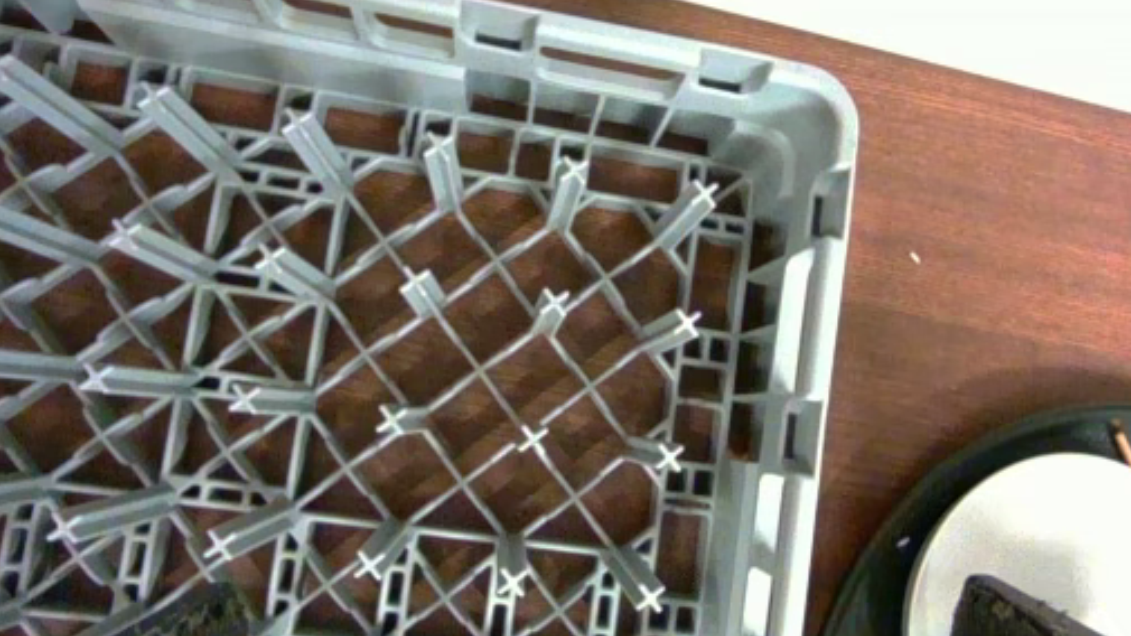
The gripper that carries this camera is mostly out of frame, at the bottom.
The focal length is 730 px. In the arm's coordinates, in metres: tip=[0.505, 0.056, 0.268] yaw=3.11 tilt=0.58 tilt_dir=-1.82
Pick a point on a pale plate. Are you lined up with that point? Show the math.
Pale plate: at (1069, 525)
Where the gripper would land: (527, 486)
Error right in the picture ≈ 0.294 m
Error up in the picture ≈ -0.022 m
Picture right, in the arm's axes = (cos(yaw), sin(yaw)) = (cos(3.11), sin(3.11)) = (-1.000, 0.032)
Picture up, in the arm's axes = (-sin(yaw), cos(yaw)) = (-0.032, -1.000)
Move = error right · picture right + error up · picture up = 0.294 · (-1.000, 0.032) + (-0.022) · (-0.032, -1.000) = (-0.293, 0.031) m
Goal = tip + move = (0.505, 0.056) + (-0.293, 0.031) = (0.212, 0.087) m
Length of the move = √((-0.293)² + 0.031²) = 0.295 m
Lined up (within 0.02 m)? 0.295 ≥ 0.02, so no
